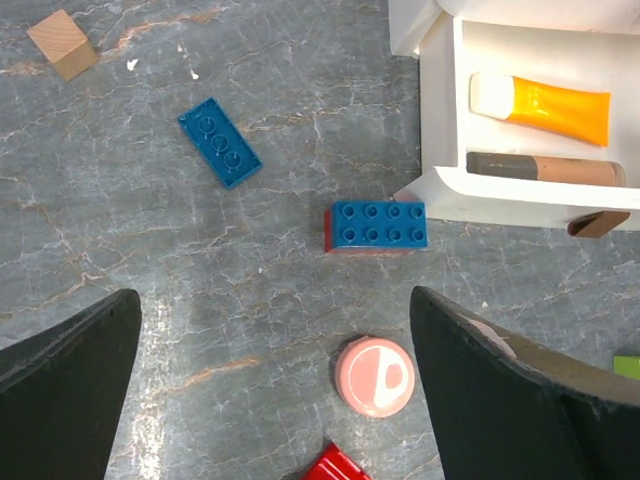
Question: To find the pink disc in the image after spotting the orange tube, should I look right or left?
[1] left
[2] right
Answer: [1]

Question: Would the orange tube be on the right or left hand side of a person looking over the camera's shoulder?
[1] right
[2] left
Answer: [1]

